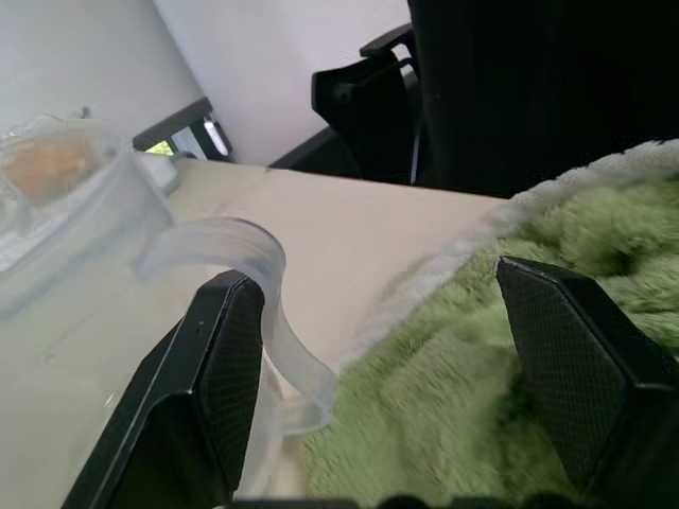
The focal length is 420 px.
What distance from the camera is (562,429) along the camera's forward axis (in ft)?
0.240

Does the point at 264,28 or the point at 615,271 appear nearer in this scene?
the point at 615,271

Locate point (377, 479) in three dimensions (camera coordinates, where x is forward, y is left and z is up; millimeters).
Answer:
(106, -10, -58)

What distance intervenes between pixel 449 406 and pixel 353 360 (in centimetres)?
3.5

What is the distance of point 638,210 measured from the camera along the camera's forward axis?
0.337 ft

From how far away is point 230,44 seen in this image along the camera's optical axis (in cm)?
80.6

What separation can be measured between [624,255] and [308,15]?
33.27 inches

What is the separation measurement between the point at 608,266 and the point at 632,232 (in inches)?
0.42

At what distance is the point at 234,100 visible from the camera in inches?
33.19

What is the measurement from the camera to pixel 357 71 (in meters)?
0.736

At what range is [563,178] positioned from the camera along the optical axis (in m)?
0.125

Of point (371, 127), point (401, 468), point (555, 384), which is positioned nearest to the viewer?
point (555, 384)

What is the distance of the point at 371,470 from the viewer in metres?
0.108

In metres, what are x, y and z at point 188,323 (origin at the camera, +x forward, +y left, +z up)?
(0.070, 0.025, -0.012)

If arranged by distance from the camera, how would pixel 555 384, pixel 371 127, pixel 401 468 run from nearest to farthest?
pixel 555 384 → pixel 401 468 → pixel 371 127

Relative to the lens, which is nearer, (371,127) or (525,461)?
(525,461)

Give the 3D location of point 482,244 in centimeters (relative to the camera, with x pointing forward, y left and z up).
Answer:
(13.4, -4.7, 0.3)

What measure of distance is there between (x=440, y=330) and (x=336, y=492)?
0.173 feet

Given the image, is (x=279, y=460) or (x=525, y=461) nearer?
(x=525, y=461)

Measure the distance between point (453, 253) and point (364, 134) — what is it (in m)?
0.700

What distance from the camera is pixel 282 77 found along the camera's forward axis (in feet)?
2.724

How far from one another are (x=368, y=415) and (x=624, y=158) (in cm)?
10.2

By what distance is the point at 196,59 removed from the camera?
0.820 meters
